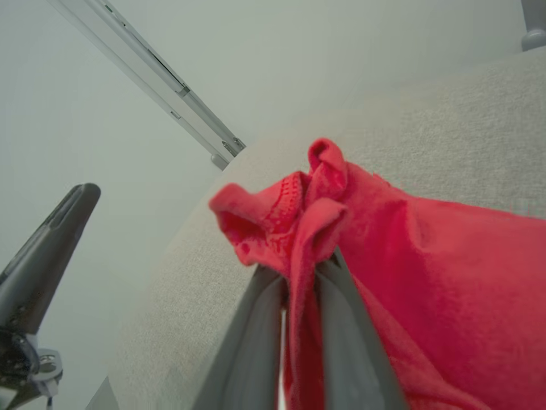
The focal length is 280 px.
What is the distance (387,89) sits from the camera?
25.78 inches

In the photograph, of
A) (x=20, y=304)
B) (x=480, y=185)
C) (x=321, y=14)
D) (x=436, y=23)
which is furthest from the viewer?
(x=321, y=14)

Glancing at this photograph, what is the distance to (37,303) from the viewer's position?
146mm

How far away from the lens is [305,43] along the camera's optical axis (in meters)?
0.681

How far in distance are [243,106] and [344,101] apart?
0.401m

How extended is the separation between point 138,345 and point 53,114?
0.738 m

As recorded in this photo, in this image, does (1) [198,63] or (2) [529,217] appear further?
(1) [198,63]

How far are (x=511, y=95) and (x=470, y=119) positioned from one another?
0.041 m

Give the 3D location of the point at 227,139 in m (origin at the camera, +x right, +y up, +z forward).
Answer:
(-0.191, 0.281, 1.212)

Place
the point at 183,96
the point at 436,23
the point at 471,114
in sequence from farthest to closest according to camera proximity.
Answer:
the point at 183,96 → the point at 436,23 → the point at 471,114

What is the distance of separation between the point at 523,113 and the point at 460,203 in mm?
109

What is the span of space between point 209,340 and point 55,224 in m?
0.178

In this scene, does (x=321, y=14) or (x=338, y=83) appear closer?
(x=321, y=14)

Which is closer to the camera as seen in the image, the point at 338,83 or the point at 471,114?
the point at 471,114

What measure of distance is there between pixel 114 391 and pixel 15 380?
0.257 m

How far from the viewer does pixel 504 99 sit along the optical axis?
9.37 inches

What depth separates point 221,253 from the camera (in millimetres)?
365

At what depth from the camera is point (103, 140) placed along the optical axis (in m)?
0.846

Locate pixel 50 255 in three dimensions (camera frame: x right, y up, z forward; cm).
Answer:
(-11.7, -2.7, 15.2)

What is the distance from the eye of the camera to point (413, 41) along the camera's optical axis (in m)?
0.542

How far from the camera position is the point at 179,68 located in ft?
3.375

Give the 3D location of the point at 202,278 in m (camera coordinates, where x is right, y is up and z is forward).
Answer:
(-0.088, -0.092, 0.357)

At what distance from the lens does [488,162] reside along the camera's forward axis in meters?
0.202
